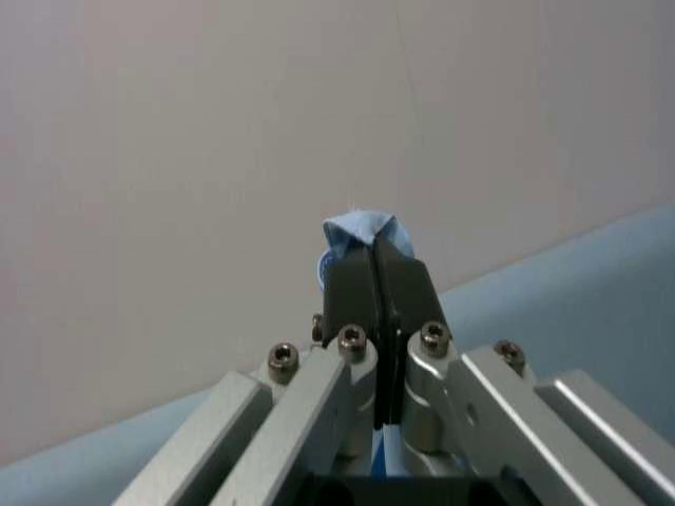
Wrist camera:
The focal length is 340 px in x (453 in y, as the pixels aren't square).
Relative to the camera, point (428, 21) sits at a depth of 595 mm.
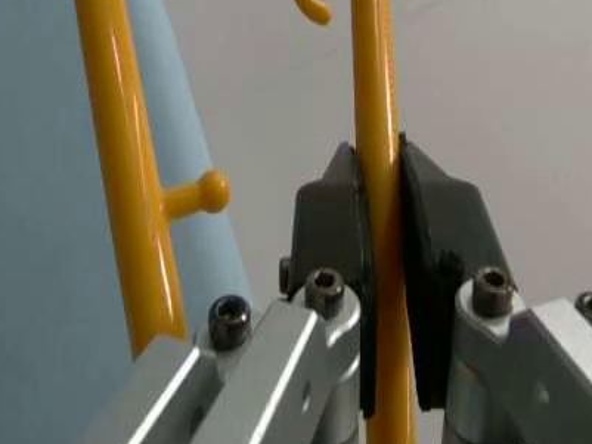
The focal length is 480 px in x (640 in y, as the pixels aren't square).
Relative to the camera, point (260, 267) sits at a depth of 657 mm.
